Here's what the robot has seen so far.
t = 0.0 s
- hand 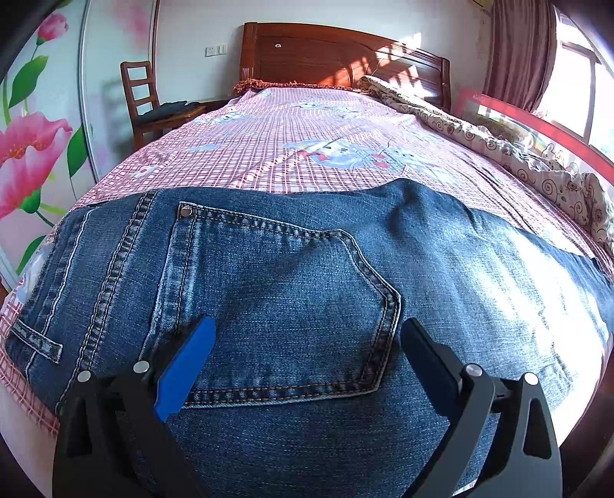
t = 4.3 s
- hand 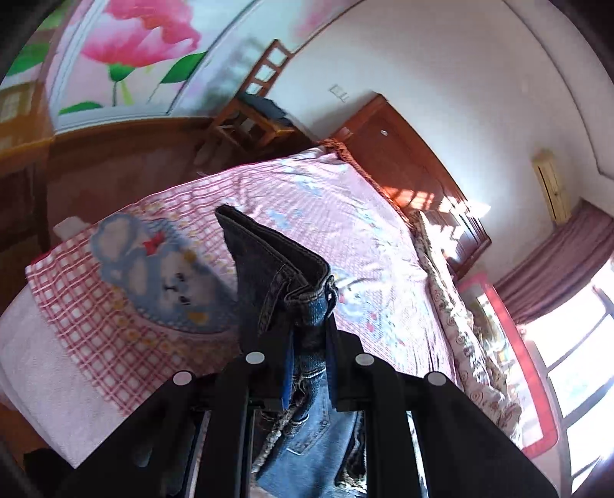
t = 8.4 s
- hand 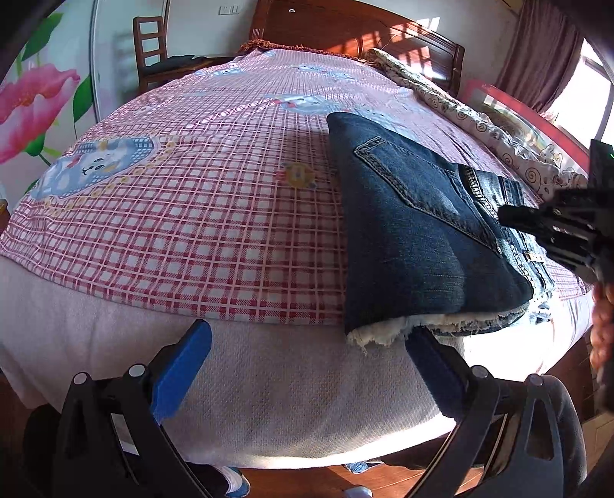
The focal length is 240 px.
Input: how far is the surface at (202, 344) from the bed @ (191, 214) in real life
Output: ~0.093 m.
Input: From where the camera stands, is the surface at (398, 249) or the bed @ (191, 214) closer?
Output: The surface at (398, 249).
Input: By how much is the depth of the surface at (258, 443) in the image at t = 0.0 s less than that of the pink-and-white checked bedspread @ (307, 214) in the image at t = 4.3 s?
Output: 0.489 m.
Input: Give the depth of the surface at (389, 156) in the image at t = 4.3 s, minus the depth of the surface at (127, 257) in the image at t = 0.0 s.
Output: 1.527 m.
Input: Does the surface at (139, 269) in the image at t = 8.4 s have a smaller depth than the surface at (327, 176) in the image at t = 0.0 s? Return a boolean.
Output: True
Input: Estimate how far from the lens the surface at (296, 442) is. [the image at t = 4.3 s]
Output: ~0.177 m.
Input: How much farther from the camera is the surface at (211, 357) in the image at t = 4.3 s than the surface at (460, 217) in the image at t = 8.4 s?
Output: 0.038 m.
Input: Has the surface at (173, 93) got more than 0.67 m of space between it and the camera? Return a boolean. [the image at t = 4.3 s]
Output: True
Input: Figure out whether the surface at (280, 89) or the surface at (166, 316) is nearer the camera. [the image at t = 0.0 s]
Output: The surface at (166, 316).
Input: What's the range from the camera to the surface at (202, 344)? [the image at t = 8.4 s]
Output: ~0.090 m.
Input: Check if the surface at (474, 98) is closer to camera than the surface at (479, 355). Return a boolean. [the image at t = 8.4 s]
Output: False
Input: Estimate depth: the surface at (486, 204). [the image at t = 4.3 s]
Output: ~1.692 m.
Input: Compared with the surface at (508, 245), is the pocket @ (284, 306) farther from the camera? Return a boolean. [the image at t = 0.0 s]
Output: False
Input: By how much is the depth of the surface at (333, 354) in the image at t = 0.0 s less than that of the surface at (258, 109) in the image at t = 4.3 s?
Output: 0.963 m.
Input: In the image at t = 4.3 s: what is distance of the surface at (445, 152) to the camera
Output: ~1.589 m.
